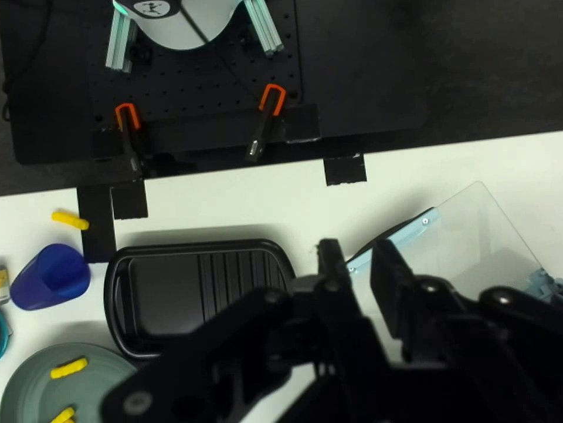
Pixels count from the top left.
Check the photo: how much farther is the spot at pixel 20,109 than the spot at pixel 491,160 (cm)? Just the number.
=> 13.3
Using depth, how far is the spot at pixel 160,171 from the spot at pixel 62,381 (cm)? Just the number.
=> 33.1
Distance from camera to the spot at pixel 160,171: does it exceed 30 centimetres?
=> Yes
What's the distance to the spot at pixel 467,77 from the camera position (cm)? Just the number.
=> 125.7
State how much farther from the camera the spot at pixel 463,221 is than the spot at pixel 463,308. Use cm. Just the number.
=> 40.1
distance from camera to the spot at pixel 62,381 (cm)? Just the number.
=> 60.7
